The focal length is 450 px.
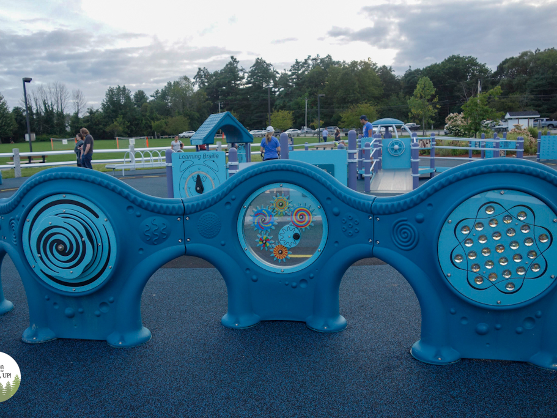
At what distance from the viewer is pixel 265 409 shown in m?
2.80

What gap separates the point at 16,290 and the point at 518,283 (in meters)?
5.22

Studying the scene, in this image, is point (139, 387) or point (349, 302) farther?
point (349, 302)

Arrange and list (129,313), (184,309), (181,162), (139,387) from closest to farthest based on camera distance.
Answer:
(139,387) → (129,313) → (184,309) → (181,162)

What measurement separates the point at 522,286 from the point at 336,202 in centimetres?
151

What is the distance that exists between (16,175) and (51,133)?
6562cm

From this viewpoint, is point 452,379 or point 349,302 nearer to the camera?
point 452,379

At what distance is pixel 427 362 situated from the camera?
133 inches

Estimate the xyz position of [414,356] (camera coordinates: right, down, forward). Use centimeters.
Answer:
(104, 113, 345)

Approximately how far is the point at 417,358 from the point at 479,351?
46 cm

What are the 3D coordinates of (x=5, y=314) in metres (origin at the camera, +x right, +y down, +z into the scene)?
(-2.78, 1.07, 4.49)

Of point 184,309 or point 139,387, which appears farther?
point 184,309

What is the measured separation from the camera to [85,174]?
147 inches

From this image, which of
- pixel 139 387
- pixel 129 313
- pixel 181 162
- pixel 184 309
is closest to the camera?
pixel 139 387

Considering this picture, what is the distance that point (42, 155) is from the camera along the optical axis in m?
24.2

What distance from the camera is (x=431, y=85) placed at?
66596mm

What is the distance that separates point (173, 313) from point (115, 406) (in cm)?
161

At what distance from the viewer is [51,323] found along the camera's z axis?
12.9 feet

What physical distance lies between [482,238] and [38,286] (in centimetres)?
368

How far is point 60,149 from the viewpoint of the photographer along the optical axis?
2274 inches

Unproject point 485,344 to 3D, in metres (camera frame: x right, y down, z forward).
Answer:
(1.55, 1.01, 3.39)

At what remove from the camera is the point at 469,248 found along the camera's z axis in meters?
3.28

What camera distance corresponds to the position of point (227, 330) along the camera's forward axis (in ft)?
13.2
